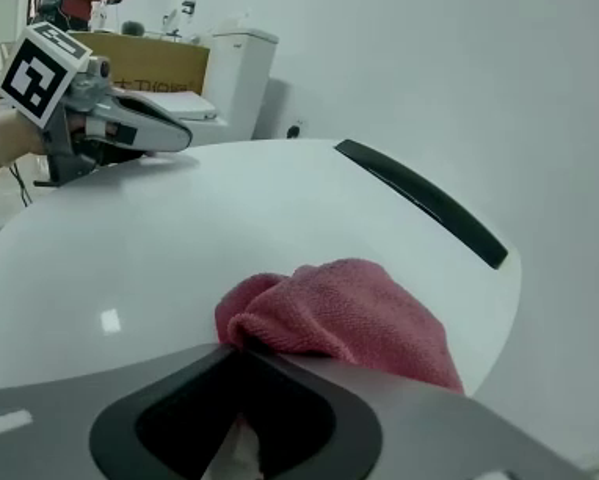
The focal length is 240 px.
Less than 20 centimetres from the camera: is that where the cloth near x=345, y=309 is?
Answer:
yes
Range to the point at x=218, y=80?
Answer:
I'd estimate 75.7 centimetres.
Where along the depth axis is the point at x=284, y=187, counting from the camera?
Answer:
The camera is 25.8 centimetres from the point at x=284, y=187.
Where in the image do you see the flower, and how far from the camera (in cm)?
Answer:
This photo doesn't show any flower.
